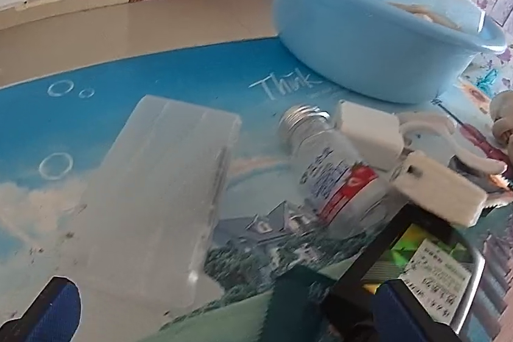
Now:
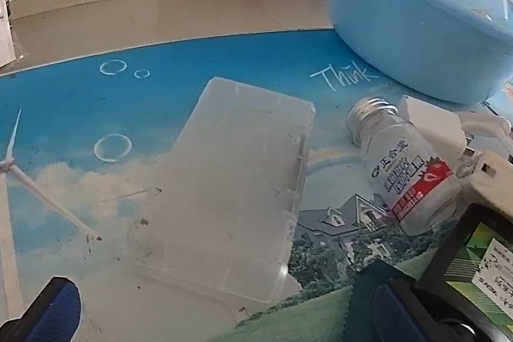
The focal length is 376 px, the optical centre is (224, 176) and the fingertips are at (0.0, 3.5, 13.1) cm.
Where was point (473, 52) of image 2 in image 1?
[415, 52]
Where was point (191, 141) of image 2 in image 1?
[117, 159]
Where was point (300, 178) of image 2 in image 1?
[217, 190]
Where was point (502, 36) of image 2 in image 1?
[443, 36]
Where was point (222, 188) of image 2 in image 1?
[141, 202]
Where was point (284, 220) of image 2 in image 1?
[196, 231]
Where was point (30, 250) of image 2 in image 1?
out of view
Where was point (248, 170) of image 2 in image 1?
[166, 184]
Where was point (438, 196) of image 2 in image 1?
[364, 200]
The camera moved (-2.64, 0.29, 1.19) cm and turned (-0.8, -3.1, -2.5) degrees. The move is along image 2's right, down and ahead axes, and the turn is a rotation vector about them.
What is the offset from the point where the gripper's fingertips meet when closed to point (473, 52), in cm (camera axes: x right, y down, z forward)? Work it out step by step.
Match in image 1: (415, 52)
Lens distortion: too large to triangulate
Depth by eye ≈ 21.5 cm
Right of the camera ≈ 17.8 cm
Down from the camera ≈ -8.9 cm
From the fingertips = (right, down, depth) − fingertips = (17.8, -8.9, 21.5) − (0.0, 3.5, 13.1) = (17.8, -12.4, 8.4) cm
Is that point where the fingertips would close? no
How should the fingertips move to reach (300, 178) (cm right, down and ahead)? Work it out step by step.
Match in image 1: (217, 190)
Lens distortion: small
With the camera's turn undone = (217, 190) rotated by (0.8, 3.1, 2.5) degrees = (237, 185)
Disparity in x = 237 − 300 = -63 px
Pixels from centre = 237 − 224 = 13 px
Depth = (focal length × move right − pixels from centre × move ahead) / disparity = (376 × (-2.64) − 13 × 1.19) / (-63) = (-992.64 − 15.47) / (-63) = -1008.11 / (-63) = 16.0 cm
Right of the camera = (x − centre x) × depth / focal length = (300 − 224) × 16.0 / 376 = 3.2 cm
Down from the camera = (y − centre y) × depth / focal length = (178 − 176) × 16.0 / 376 = 0.1 cm
From the fingertips = (right, down, depth) − fingertips = (3.2, 0.1, 16.0) − (0.0, 3.5, 13.1) = (3.2, -3.4, 2.9) cm
Is that point where the fingertips would close? no
